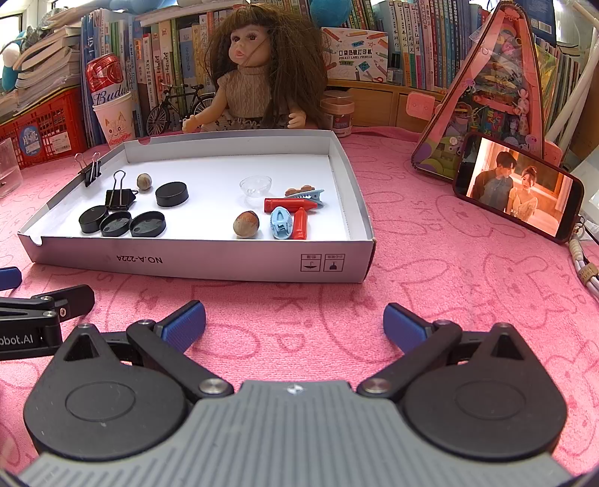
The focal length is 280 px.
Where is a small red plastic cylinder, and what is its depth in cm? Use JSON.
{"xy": [292, 205], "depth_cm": 24.0}
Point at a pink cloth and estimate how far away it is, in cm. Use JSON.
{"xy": [450, 259], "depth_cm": 19.9}
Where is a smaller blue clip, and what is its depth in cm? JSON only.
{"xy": [309, 195], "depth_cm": 24.8}
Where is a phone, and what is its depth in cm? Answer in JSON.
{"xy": [508, 181], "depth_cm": 24.2}
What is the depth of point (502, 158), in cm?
24.0
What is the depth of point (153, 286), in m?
0.172
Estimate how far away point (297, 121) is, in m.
0.338
